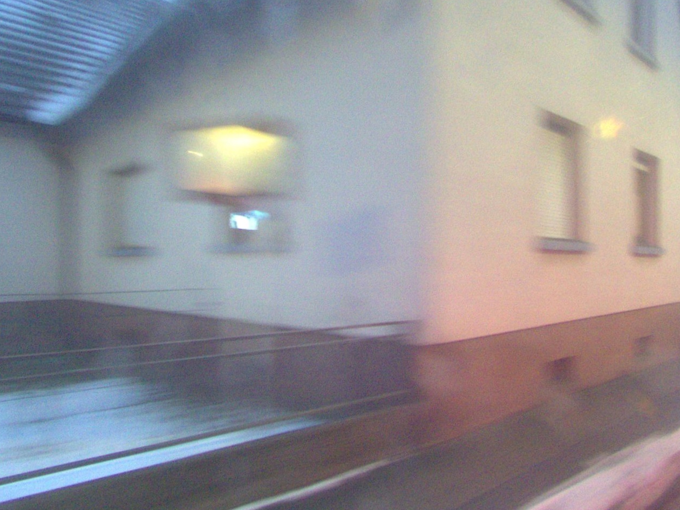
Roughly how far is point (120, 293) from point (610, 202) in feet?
24.3

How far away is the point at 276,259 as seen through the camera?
583 cm

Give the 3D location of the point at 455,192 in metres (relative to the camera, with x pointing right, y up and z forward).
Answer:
(0.96, 0.50, 4.64)

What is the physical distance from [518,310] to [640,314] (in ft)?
11.6

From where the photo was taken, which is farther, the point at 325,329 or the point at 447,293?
the point at 325,329

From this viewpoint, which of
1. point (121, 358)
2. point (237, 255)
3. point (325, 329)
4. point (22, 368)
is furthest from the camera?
point (121, 358)

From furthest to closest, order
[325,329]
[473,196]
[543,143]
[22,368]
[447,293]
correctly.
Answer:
[22,368] > [543,143] > [325,329] > [473,196] > [447,293]

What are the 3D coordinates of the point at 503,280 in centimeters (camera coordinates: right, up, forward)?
(152, -24, 519)

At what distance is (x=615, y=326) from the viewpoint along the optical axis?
729 centimetres

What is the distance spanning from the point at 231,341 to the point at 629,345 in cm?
538

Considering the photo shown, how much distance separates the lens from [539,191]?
574cm

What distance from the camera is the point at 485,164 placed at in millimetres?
5013

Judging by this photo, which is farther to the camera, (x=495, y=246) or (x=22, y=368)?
(x=22, y=368)

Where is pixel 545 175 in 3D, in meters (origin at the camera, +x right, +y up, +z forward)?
(2.26, 0.85, 6.23)

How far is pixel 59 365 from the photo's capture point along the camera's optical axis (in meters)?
8.51

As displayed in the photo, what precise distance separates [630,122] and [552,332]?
3.39 meters

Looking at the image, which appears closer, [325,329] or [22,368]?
[325,329]

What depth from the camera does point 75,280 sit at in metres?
10.2

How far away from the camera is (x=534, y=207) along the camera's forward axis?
5.63 meters

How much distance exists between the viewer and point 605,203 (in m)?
7.35

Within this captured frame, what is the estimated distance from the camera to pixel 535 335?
5637 millimetres

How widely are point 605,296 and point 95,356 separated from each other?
7.83m

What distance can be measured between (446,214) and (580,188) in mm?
2957
